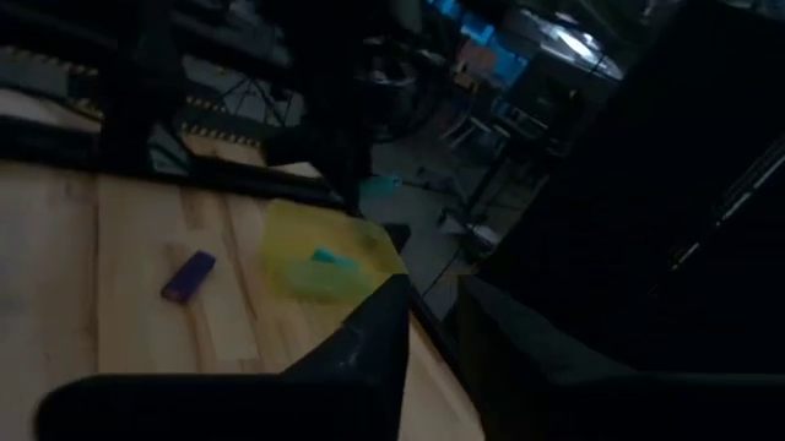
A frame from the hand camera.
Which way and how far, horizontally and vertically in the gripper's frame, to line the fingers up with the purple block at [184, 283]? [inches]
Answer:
It's 9.2 in left and 5.9 in down in the gripper's frame.
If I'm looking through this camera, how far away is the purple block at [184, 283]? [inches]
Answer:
I'd say 16.4 in.
